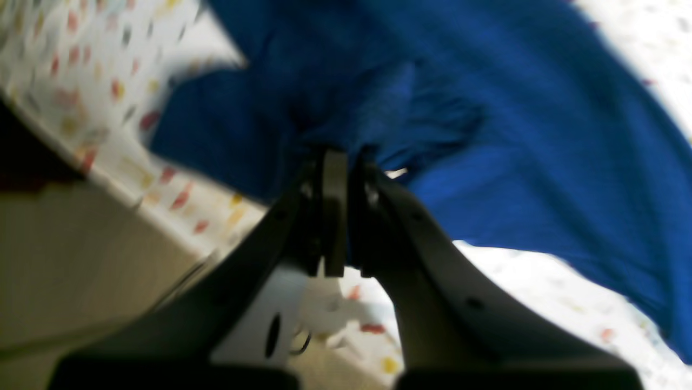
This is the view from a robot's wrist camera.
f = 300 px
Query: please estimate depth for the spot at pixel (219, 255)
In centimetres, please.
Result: approximately 22.2 centimetres
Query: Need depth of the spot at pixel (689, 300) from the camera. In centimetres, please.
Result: approximately 20.0 centimetres
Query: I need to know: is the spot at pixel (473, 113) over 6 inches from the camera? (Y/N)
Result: Y
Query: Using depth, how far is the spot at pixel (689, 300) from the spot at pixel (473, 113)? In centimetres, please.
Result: approximately 19.7 centimetres
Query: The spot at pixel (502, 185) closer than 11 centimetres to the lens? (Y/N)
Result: N
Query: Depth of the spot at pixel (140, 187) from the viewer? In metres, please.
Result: approximately 0.223 metres
